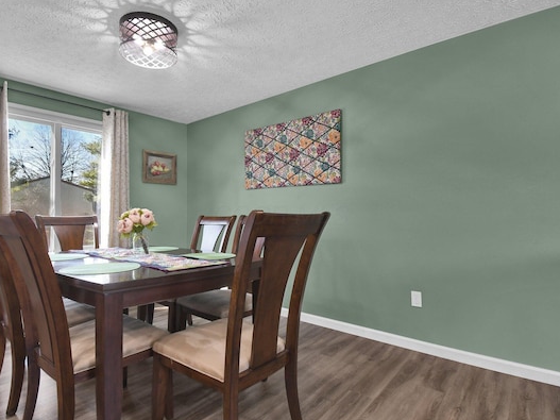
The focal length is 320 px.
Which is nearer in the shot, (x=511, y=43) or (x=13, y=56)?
(x=511, y=43)

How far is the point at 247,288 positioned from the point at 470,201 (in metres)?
1.85

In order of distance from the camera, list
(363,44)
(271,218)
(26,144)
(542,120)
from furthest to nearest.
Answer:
(26,144) > (363,44) > (542,120) > (271,218)

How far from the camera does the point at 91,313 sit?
1853mm

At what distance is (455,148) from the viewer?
2.32m

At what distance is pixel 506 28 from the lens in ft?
7.04

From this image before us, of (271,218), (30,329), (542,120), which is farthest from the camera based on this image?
(542,120)

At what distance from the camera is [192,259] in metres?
1.79

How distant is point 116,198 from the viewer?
361 centimetres

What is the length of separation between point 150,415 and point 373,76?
2868 mm

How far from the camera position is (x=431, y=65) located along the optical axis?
2.45 metres

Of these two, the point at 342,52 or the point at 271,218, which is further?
the point at 342,52

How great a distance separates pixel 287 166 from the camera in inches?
129

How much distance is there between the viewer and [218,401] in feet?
5.66

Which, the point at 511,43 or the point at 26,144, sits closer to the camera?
the point at 511,43

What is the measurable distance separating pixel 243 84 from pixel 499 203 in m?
2.43

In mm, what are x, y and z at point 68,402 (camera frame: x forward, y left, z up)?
(1202, 804, -731)

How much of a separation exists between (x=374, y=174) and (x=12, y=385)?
268 cm

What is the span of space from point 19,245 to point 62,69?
231cm

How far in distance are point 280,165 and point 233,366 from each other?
7.96 feet

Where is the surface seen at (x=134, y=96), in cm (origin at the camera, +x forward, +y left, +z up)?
(346, 157, 123)

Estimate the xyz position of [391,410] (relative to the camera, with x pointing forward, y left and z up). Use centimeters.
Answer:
(165, -58, -105)

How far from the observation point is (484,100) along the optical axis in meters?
2.21
